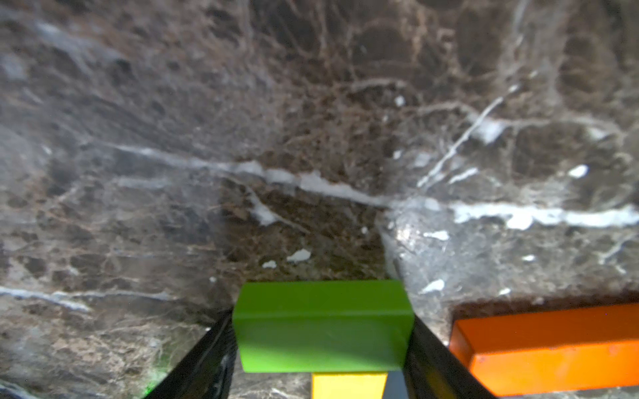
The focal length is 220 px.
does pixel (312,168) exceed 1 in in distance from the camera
Yes
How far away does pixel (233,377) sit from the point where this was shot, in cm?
Roughly 10.9 cm
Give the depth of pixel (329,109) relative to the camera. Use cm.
Roughly 6.1 cm
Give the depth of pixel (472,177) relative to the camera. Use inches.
Roughly 2.7 in
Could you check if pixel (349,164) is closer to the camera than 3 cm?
No
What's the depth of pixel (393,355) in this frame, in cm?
Roughly 7.9 cm
